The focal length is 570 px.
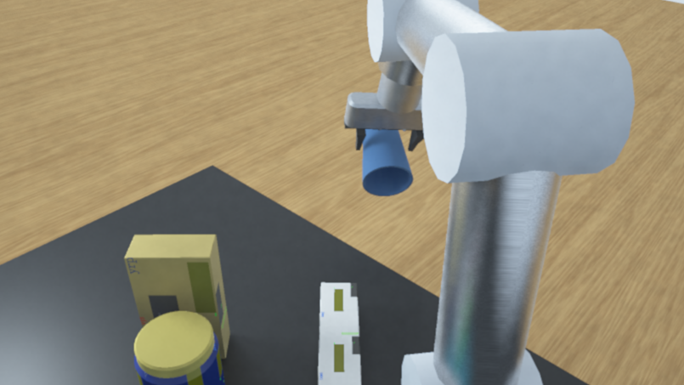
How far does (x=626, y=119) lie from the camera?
1.096ft

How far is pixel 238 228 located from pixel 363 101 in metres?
0.296

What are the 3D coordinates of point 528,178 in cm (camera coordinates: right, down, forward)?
(11.8, -0.9, 35.7)

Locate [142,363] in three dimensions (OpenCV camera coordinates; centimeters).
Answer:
(-19.0, 16.3, 54.7)

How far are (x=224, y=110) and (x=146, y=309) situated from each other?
2028 mm

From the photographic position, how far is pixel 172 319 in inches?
23.28

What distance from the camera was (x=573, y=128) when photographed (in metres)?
0.332

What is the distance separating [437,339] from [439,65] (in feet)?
0.757

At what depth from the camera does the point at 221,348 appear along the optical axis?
665mm

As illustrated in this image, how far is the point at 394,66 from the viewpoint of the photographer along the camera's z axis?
2.154ft

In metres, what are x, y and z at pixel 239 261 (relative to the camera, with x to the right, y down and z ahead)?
(-0.147, 0.099, 0.818)

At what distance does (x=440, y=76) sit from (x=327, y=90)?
95.88 inches

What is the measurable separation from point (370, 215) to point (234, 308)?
3.975 feet

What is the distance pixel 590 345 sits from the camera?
1474 millimetres

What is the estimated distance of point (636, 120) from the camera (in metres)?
2.543

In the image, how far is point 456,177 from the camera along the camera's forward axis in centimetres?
35.1

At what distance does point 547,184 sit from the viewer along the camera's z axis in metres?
0.364

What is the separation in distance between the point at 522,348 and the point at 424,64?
24.1cm
